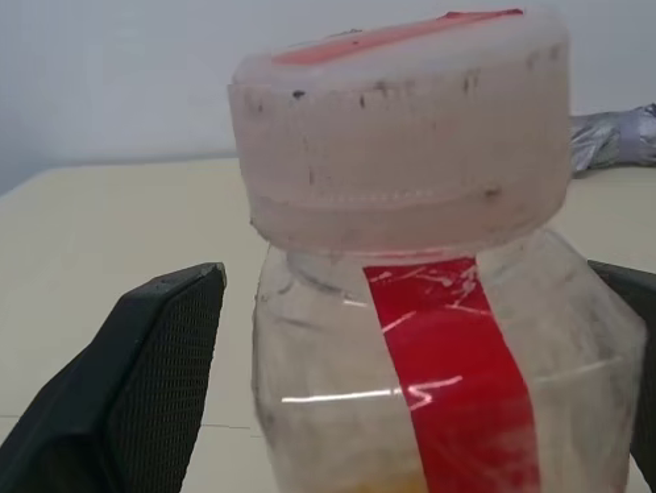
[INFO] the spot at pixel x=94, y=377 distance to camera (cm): 6.2
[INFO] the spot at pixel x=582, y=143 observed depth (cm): 39.5
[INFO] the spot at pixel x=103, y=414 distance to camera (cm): 5.9
